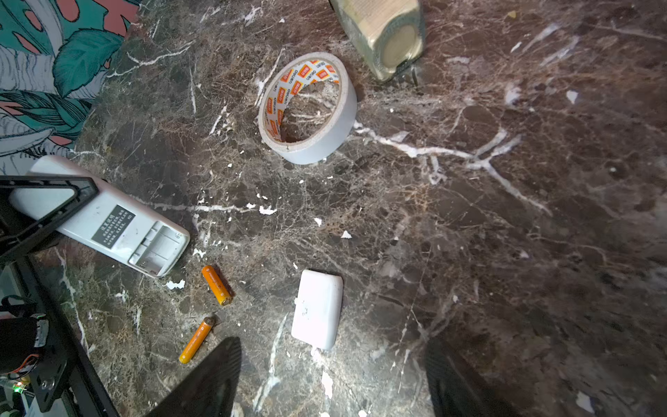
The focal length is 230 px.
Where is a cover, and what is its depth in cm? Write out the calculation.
Pixel: (316, 308)
Edges: (295, 304), (341, 313)
Size in pixels = √((341 − 295)² + (313 − 304)²) = 47 px
Actual size ≈ 3.7 cm
Distance from the camera = focal length × actual size / size in pixels = 230 × 3.7 / 47 = 18.1 cm
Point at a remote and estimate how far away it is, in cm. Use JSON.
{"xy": [108, 223], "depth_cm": 22.1}
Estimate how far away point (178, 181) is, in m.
0.30
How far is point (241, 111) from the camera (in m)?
0.27
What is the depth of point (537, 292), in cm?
12.9
